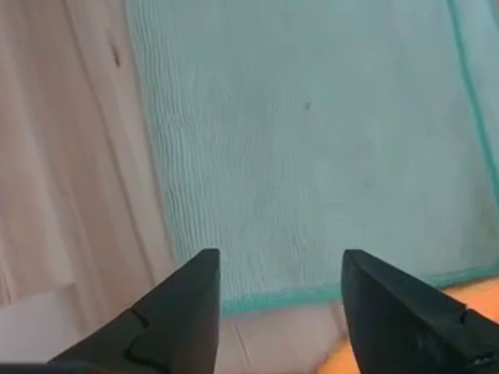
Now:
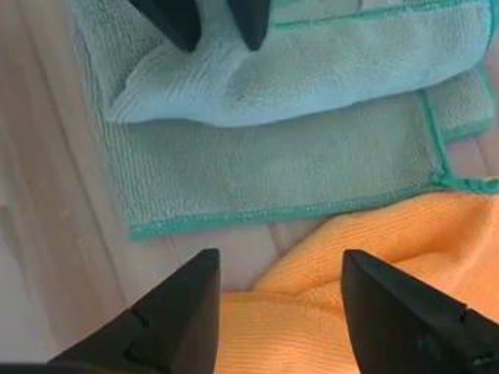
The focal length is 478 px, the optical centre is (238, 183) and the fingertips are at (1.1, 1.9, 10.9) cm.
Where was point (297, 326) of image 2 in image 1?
out of view
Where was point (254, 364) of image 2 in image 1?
out of view
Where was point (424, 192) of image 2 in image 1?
[494, 276]
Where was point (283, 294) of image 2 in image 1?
out of view
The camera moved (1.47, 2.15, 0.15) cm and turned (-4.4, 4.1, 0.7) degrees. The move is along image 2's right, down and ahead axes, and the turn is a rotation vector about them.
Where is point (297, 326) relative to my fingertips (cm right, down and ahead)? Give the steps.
Same point in image 1: out of view, so can't triangulate
Depth ≈ 21.1 cm
Right of the camera = (x − centre x) × depth / focal length = (297 − 238) × 21.1 / 478 = 2.6 cm
Down from the camera = (y − centre y) × depth / focal length = (326 − 183) × 21.1 / 478 = 6.3 cm
Offset = (right, down, depth) − fingertips = (2.6, 6.3, 21.1) − (1.1, 1.9, 10.9) = (1.5, 4.4, 10.2) cm
Between the fingers? no
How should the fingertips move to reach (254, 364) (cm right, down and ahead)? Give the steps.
Same point in image 1: out of view, so can't triangulate
Depth ≈ 20.3 cm
Right of the camera = (x − centre x) × depth / focal length = (254 − 238) × 20.3 / 478 = 0.7 cm
Down from the camera = (y − centre y) × depth / focal length = (364 − 183) × 20.3 / 478 = 7.7 cm
Offset = (right, down, depth) − fingertips = (0.7, 7.7, 20.3) − (1.1, 1.9, 10.9) = (-0.4, 5.8, 9.4) cm
Between the fingers? no
